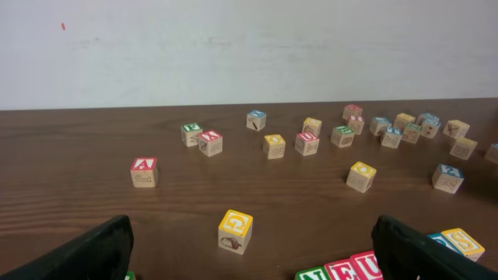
<question>How much distance separates the camera from the yellow-faced cube located at x=236, y=225?</question>
<answer>26.8 centimeters</answer>
<question>How wide do my fingers need to spread to hold the pale-sided cube located at x=144, y=170?</question>
<answer>3.5 centimeters</answer>
<question>please estimate depth for the pale-sided cube located at x=144, y=170</question>
<answer>33.7 centimeters</answer>
